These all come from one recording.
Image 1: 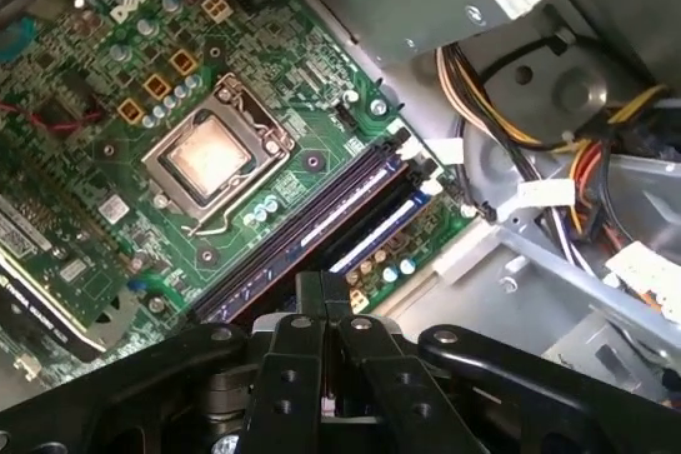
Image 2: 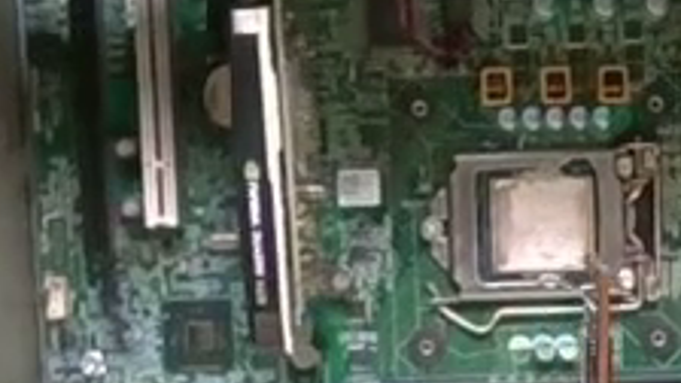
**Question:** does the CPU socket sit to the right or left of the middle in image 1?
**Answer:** left

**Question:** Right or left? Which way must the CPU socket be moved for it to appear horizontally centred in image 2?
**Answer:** left

